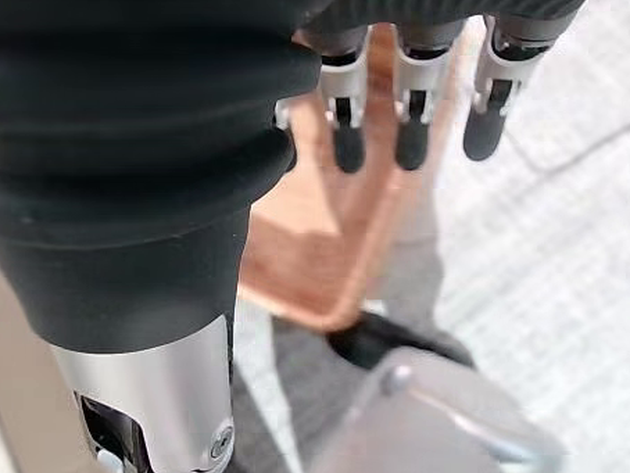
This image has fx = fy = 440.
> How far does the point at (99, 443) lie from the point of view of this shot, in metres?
0.07 metres.
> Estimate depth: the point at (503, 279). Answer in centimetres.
55 centimetres.
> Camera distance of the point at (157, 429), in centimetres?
7 centimetres.
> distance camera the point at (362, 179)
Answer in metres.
0.48 metres.
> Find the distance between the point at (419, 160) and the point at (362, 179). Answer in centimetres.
30 centimetres.
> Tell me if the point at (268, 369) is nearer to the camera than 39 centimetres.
No.
